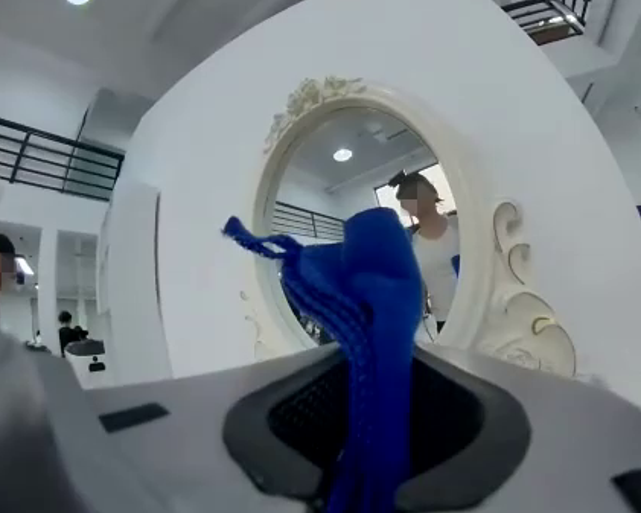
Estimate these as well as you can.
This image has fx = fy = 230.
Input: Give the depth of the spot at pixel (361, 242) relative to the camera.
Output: 97 mm
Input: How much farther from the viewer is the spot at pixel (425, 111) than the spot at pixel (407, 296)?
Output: 226 mm
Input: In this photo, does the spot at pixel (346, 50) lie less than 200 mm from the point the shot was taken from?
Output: no
